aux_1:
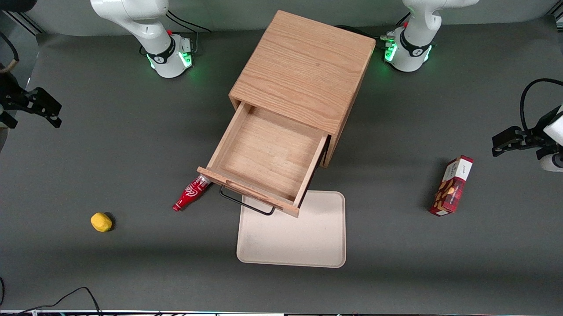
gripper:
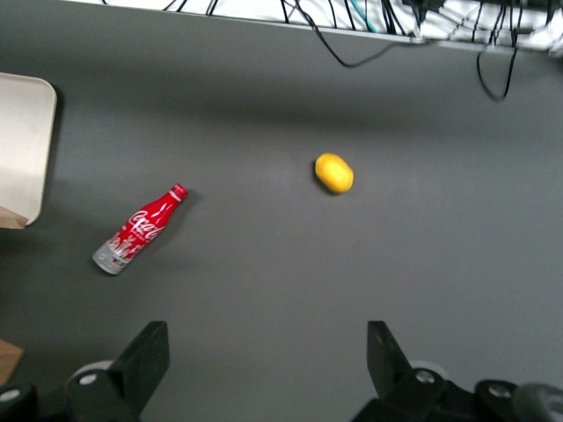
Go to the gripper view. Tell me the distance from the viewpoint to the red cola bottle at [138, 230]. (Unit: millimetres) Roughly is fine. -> 572 mm
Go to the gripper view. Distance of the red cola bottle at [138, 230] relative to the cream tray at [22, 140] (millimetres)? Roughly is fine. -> 282 mm
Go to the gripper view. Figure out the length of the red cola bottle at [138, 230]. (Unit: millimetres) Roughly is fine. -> 196 mm
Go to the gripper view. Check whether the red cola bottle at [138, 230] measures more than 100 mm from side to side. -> no
